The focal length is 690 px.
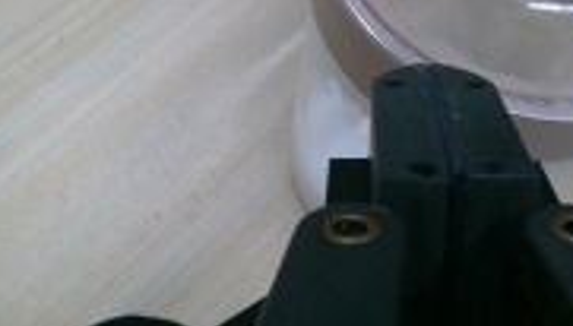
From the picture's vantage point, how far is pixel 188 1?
0.776ft

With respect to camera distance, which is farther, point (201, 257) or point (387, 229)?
point (201, 257)

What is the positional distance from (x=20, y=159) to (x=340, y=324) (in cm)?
16.7

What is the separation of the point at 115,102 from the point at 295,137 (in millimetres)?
58

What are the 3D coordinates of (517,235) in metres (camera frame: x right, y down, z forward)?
(0.027, 0.008, 0.077)

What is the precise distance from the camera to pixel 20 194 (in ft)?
0.666

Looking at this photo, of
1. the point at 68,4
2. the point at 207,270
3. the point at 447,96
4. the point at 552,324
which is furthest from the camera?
the point at 68,4

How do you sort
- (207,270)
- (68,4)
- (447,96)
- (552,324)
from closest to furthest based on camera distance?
(552,324) < (447,96) < (207,270) < (68,4)

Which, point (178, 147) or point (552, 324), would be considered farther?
point (178, 147)

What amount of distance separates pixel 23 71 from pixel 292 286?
17.7 cm

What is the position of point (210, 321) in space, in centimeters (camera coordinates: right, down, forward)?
(-1.9, 4.2, 18.9)

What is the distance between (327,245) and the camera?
7.4cm

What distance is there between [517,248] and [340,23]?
0.061 metres

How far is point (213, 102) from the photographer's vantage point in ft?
0.719

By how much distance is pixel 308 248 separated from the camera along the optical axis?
7.4cm

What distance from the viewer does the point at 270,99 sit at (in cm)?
22.1

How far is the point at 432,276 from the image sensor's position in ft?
0.275

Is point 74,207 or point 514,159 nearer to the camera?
point 514,159

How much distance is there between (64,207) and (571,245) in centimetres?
16.0

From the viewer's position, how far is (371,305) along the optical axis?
0.212 ft

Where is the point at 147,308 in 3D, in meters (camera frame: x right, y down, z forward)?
(-0.036, 0.038, 0.190)

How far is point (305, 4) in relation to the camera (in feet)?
0.785

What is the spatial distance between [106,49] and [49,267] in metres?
0.072
